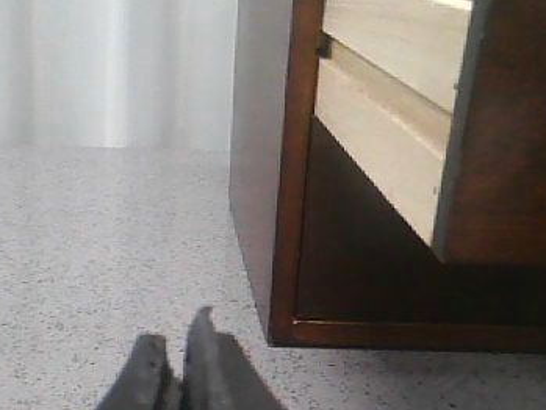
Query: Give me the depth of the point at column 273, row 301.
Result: Approximately 37.3cm.
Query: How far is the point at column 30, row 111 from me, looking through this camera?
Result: Approximately 77.3cm.
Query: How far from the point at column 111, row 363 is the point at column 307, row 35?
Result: Approximately 17.3cm.
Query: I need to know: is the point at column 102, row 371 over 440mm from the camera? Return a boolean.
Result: False
